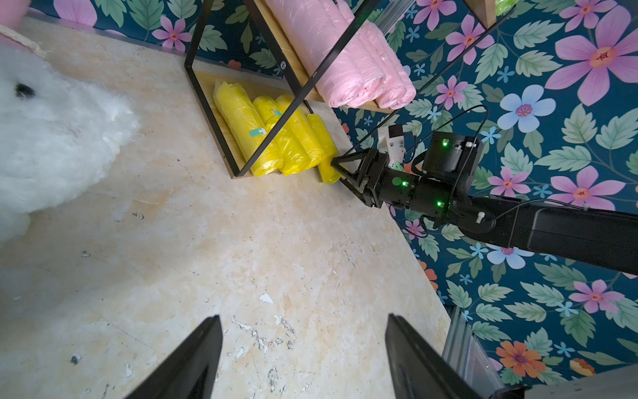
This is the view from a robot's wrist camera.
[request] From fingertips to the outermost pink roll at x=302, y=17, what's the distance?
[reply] 10.6 inches
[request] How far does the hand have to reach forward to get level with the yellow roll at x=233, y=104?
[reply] 12.2 inches
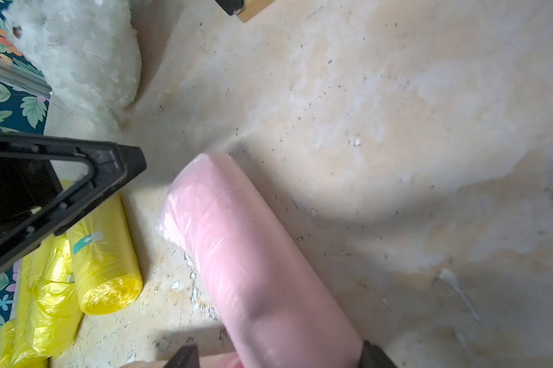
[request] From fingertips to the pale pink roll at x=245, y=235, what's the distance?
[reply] 2.1 inches
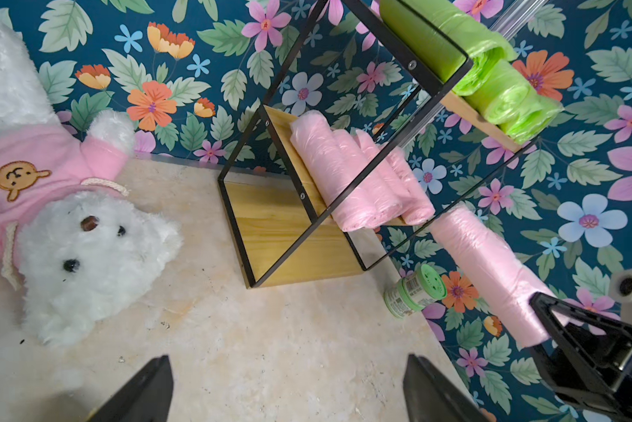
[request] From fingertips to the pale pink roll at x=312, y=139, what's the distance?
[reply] 12.1 inches
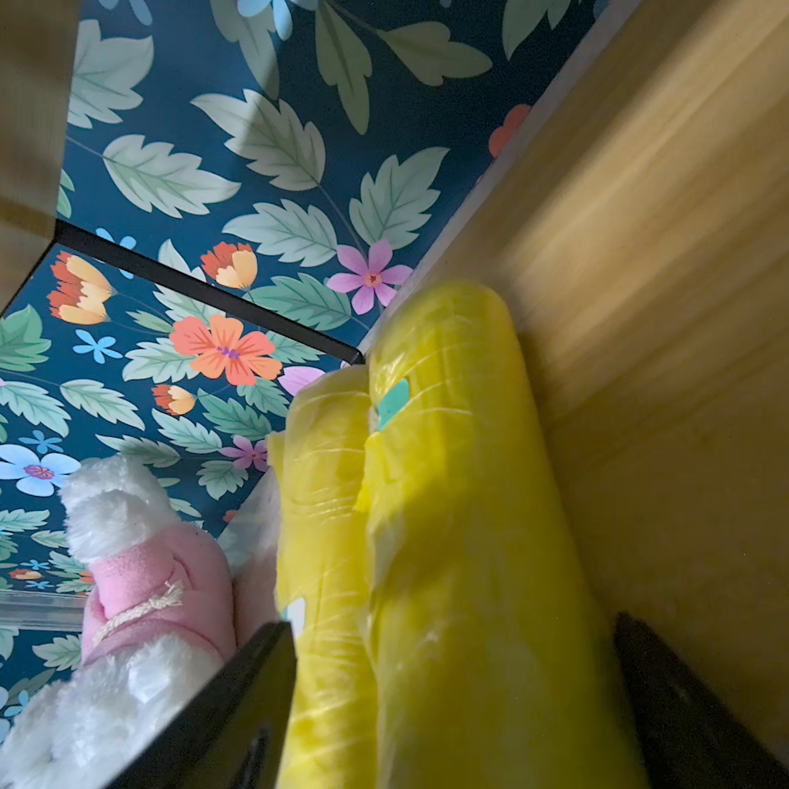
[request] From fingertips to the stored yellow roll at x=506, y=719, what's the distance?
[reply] 0.9 inches
